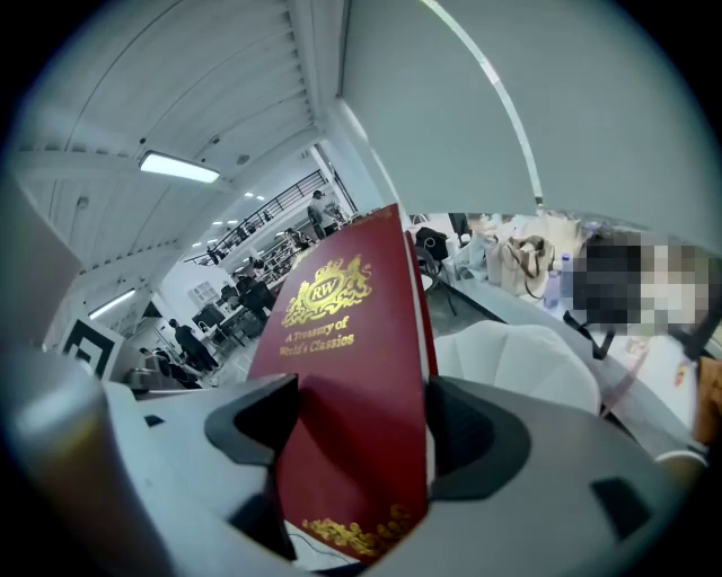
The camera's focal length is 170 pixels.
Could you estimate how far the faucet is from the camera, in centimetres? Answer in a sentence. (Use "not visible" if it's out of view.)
not visible
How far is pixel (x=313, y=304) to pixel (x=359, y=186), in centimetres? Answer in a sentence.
A straight line from pixel (x=313, y=304) to pixel (x=359, y=186) would be 292.6 cm long.
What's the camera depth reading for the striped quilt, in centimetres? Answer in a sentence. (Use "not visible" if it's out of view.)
not visible
